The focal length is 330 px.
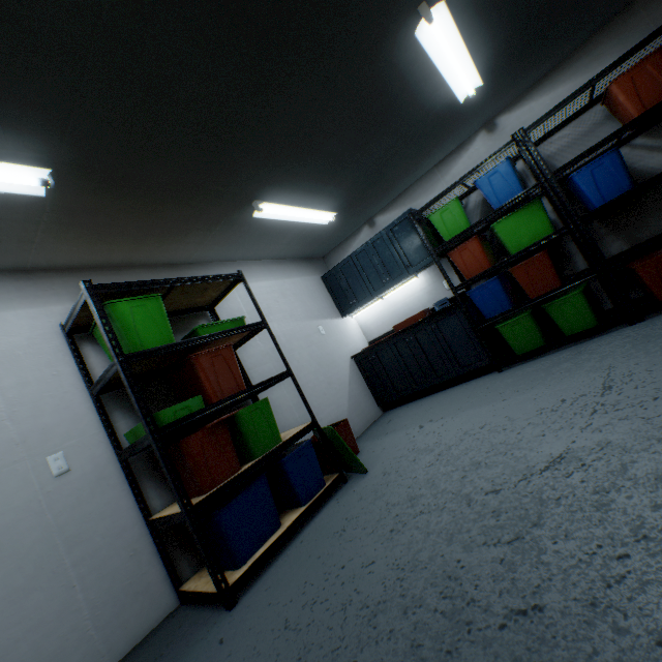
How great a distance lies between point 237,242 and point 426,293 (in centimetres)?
248

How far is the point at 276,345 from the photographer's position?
280 cm

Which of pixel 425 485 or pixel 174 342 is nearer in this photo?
pixel 425 485

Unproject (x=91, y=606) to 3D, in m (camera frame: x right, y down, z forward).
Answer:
(-1.33, 1.53, 1.84)

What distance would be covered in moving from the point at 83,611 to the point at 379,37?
12.0ft

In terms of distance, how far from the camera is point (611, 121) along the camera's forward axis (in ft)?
10.2

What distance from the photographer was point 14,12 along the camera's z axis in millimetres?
1146

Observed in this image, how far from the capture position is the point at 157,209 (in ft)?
7.86

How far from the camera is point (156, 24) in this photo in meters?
1.37

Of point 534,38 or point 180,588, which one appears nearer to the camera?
point 180,588

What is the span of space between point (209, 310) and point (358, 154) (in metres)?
2.01

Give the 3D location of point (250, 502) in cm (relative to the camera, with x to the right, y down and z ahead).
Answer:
(-52, 110, 213)

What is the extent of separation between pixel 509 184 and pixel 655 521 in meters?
3.01

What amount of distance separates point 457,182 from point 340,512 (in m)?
3.22

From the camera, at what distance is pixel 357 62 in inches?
80.7

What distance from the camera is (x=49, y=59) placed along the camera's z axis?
131cm

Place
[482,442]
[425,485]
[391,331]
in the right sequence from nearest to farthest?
[425,485]
[482,442]
[391,331]

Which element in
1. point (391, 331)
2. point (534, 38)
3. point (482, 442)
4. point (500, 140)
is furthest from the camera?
point (391, 331)

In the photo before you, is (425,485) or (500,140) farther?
(500,140)

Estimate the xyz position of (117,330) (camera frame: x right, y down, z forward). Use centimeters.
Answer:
(-131, 0, 204)

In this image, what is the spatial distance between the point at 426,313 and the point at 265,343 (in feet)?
6.45

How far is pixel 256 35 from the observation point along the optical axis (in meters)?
1.61

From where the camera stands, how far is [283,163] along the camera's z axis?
261 centimetres
